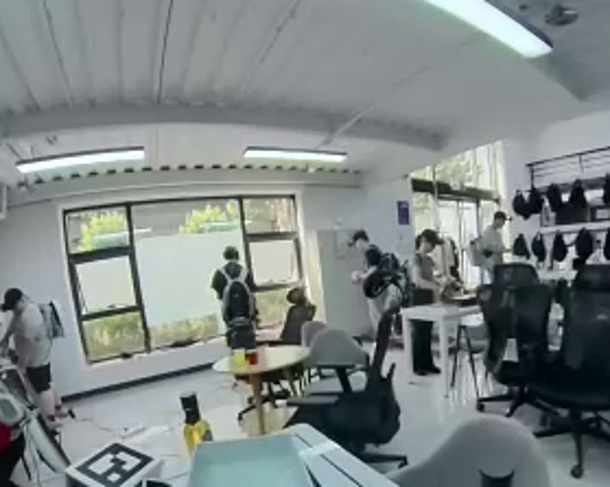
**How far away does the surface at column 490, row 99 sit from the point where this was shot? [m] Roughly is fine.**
3.13 m.

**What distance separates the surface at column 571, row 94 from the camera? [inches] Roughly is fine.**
101 in.

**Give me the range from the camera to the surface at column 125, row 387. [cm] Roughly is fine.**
416 cm.

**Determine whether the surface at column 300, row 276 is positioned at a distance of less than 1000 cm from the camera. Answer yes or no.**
Yes.

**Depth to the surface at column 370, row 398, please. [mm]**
1415 mm.

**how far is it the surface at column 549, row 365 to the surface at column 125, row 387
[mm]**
4998 mm.

